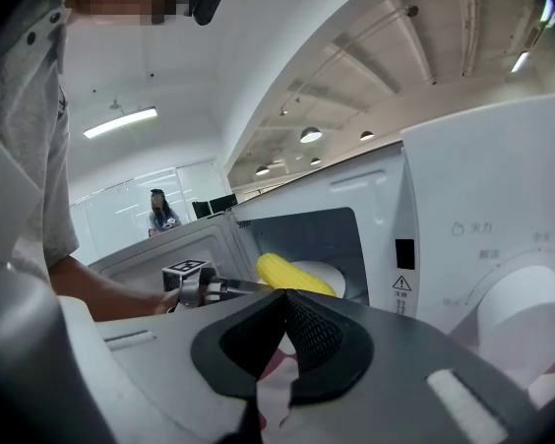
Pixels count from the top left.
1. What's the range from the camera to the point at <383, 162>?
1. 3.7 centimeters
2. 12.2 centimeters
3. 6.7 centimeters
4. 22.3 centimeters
3.
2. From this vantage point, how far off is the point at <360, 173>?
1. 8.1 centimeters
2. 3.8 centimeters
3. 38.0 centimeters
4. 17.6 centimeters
1.
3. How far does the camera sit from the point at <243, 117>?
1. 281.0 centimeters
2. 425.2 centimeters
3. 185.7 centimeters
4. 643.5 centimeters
3.
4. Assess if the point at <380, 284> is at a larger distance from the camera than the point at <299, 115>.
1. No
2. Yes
1.
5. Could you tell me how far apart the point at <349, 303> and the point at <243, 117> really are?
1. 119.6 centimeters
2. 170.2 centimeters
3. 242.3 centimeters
3.
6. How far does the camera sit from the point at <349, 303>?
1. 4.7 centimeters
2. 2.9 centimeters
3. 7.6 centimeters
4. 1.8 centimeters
3.
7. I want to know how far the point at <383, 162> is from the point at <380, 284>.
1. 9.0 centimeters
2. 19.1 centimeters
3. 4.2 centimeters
1.
